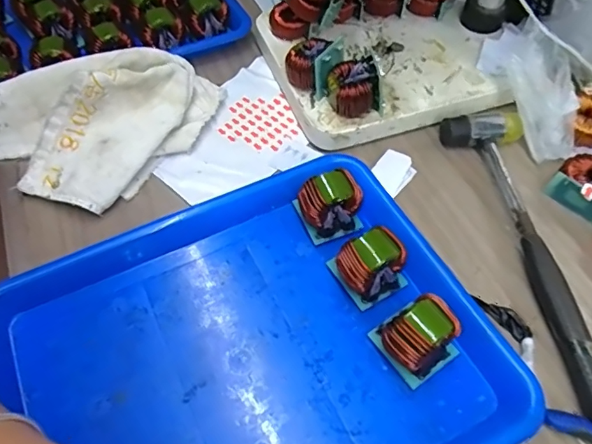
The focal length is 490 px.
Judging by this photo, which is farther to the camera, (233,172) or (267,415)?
(233,172)

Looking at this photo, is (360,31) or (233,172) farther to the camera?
(360,31)

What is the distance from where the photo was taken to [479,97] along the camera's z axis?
0.487 m

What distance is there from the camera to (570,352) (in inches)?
14.45

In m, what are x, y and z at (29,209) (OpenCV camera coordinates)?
(-0.241, -0.011, 0.425)

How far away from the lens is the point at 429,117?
484mm

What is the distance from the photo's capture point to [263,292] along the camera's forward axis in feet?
1.276

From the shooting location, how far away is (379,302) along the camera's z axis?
15.12 inches

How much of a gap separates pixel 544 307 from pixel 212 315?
0.248m

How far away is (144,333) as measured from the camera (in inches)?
14.42

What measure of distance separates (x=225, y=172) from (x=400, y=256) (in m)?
0.182

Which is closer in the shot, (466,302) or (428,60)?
(466,302)

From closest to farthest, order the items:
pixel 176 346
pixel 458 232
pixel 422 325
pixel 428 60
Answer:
pixel 422 325 < pixel 176 346 < pixel 458 232 < pixel 428 60

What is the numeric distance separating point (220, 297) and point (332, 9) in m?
0.309

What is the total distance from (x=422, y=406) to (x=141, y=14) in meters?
0.459

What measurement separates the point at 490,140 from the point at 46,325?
1.349 feet

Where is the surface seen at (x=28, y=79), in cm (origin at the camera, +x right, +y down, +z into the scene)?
(-25.6, -13.6, 44.4)

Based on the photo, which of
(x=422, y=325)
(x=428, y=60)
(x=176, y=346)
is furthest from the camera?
(x=428, y=60)

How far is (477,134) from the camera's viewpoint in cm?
46.8

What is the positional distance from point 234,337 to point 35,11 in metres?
0.426

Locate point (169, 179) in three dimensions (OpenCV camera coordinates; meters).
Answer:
(-0.119, -0.040, 0.449)

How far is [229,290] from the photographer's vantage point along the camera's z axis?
1.273 ft

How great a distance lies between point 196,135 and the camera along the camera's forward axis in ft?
1.520
